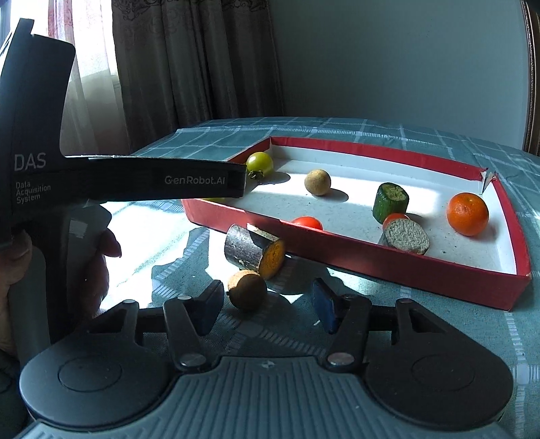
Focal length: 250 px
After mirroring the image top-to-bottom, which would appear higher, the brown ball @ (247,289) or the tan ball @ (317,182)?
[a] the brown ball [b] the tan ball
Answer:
[a] the brown ball
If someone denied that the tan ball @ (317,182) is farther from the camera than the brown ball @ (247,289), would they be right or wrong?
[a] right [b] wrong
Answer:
[b] wrong
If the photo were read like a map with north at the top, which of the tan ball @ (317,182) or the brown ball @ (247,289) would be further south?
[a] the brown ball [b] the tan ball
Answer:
[a] the brown ball
